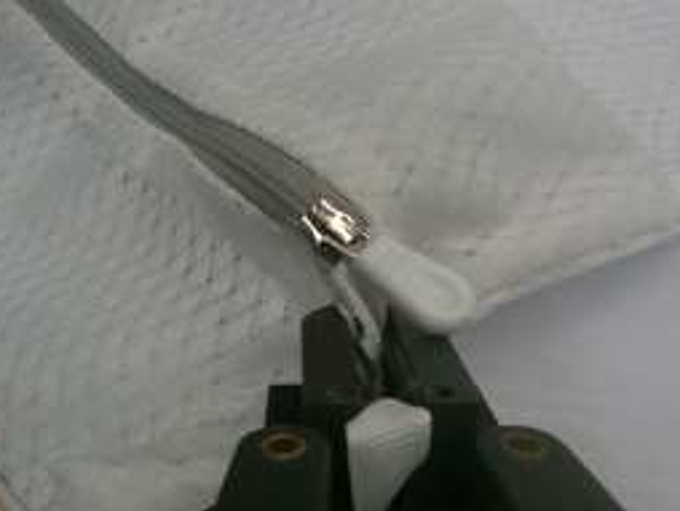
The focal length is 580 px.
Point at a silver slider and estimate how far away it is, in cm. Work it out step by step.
Pixel: (341, 234)
Opposite edges: (311, 212), (362, 251)
Span in the image = sqrt((362 - 311)^2 + (251 - 212)^2) = 64 px
Physical span ≈ 1.1 cm
Depth = focal length * physical span / span in the image = 580 * 1.1 / 64 = 10.0 cm
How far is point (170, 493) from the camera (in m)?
0.111
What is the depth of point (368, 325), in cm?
9.6
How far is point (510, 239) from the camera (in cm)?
11.9
